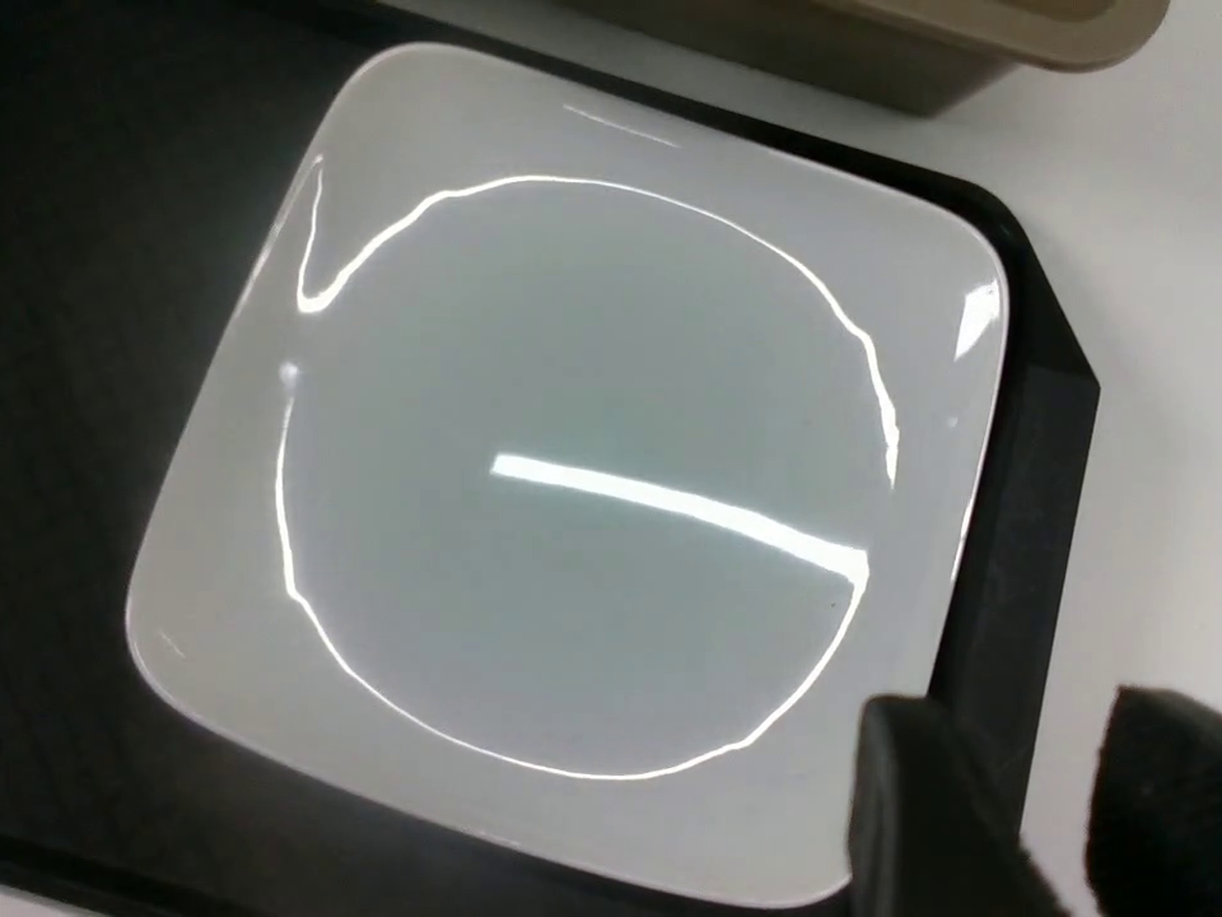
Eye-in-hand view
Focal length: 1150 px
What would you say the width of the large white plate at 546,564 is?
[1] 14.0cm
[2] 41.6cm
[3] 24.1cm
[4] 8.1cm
[3] 24.1cm
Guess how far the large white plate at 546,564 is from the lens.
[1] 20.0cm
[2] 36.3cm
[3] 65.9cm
[2] 36.3cm
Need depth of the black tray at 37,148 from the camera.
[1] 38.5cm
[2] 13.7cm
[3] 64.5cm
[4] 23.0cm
[1] 38.5cm
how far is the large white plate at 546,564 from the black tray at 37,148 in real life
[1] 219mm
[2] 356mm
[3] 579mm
[1] 219mm
